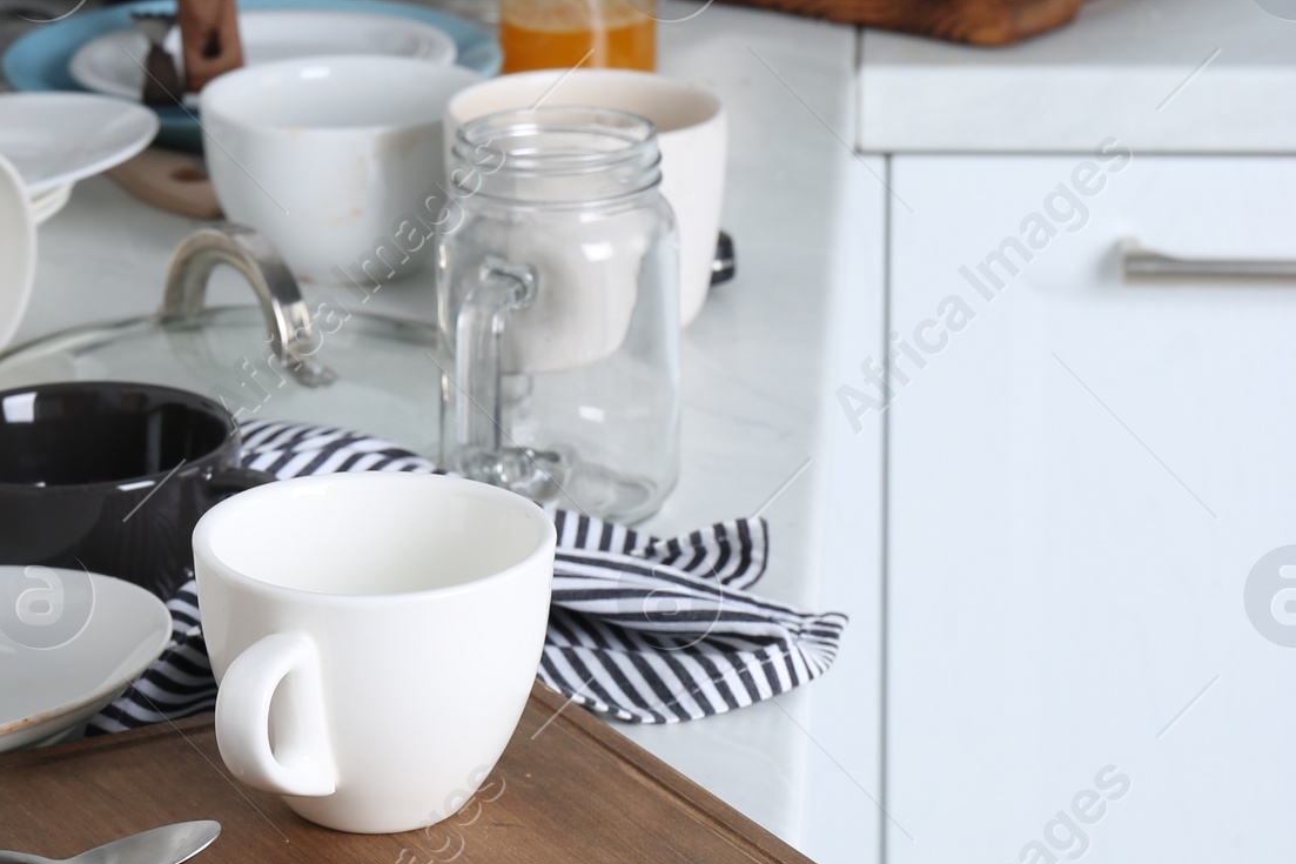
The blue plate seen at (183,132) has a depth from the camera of 1.86 meters.
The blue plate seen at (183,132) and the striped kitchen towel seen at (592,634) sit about 0.56 meters from each other.
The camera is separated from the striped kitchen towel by 1.36 meters.
